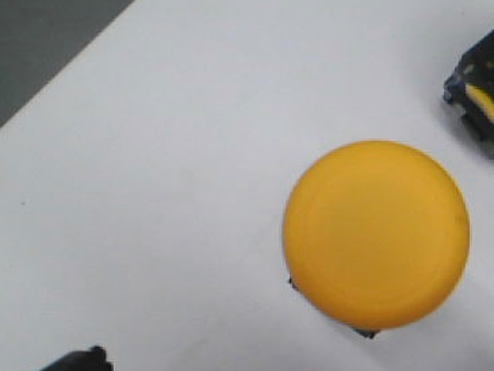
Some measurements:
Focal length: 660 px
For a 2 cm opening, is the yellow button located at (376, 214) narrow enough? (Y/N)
N
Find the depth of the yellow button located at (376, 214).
The depth is 5.2 in.
